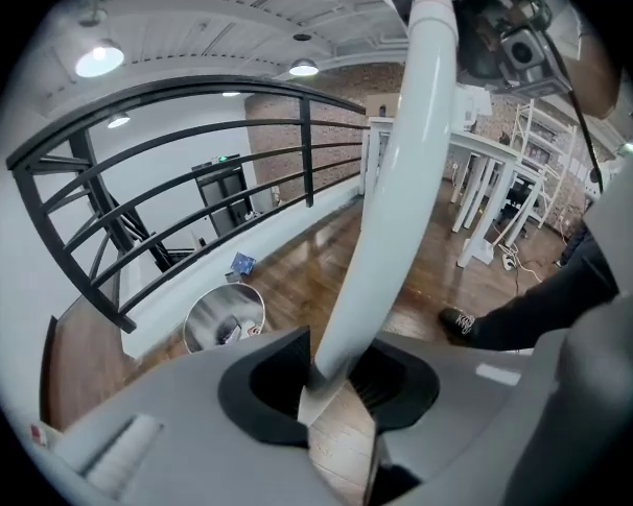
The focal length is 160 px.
pixel (282, 300) distance from viewpoint: 0.74 metres.
foreground pick, pixel (254, 116) vs pixel (182, 266): Pixel (182, 266).
farther object (pixel (431, 337) | pixel (340, 205)): Pixel (340, 205).
